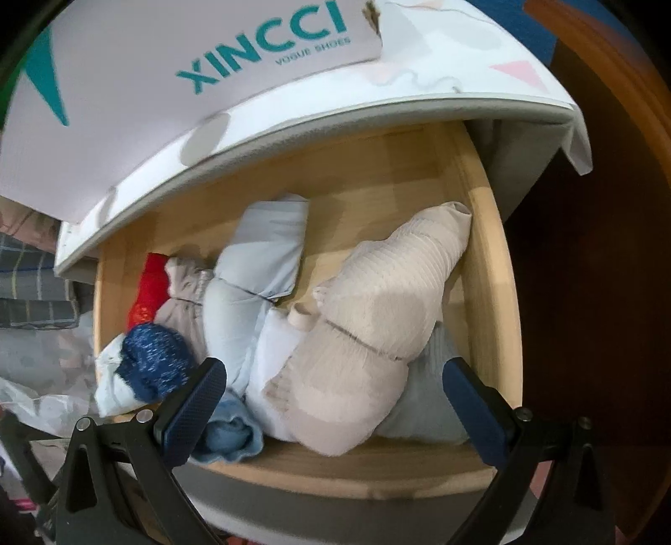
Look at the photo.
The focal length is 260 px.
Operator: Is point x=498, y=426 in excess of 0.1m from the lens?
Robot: No
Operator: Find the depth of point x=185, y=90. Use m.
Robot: ~0.078m
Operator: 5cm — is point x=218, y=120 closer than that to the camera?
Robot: No
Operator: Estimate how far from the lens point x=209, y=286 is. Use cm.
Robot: ~18.7cm
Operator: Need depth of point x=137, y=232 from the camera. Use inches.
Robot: ~11.6in
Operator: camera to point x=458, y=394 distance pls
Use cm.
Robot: ~8.6cm
